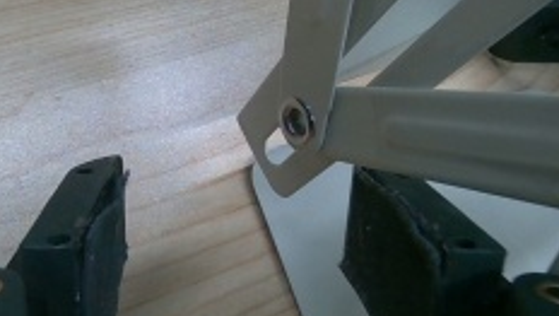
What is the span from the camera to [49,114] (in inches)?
5.04

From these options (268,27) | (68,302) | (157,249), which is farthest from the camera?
(268,27)

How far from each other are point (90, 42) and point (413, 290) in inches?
4.25

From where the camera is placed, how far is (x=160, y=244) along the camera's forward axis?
129mm

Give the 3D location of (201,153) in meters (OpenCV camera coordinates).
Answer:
(-0.022, -0.001, 0.143)

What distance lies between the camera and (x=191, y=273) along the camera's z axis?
0.425 feet

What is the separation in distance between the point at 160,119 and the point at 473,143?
0.090m

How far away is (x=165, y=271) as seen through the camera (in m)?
0.127

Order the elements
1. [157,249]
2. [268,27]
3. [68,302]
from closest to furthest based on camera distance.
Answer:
[68,302], [157,249], [268,27]

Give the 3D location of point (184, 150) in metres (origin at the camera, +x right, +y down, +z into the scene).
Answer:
(-0.026, -0.002, 0.141)

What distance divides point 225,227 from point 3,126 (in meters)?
0.063

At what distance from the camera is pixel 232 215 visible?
141 mm

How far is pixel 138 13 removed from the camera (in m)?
0.152

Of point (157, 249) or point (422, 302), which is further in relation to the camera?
point (157, 249)

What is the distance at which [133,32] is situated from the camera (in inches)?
5.84

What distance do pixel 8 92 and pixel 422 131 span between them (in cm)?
10.2

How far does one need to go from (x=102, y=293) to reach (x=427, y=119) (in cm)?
5.5

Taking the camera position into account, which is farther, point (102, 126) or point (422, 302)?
point (102, 126)

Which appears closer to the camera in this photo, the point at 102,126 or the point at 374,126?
the point at 374,126

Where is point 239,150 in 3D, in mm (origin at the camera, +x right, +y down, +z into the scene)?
(-12, -2, 149)

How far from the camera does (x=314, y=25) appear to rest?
80mm

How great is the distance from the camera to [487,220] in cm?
17.9

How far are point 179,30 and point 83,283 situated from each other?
0.103m
